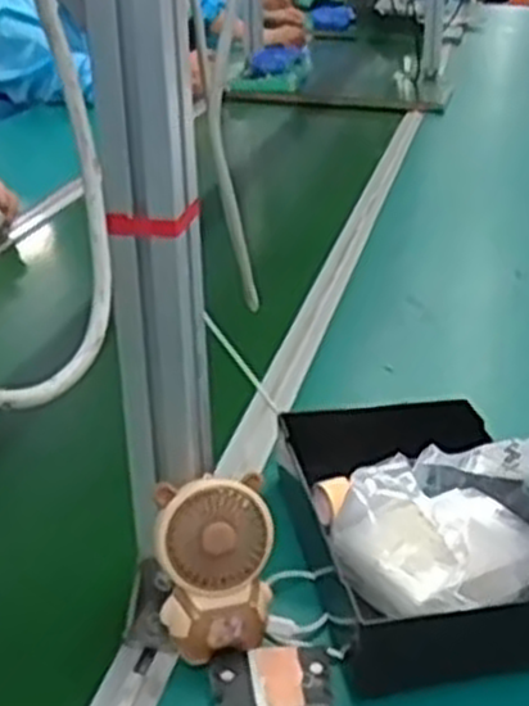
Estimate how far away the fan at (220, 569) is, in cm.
59.3
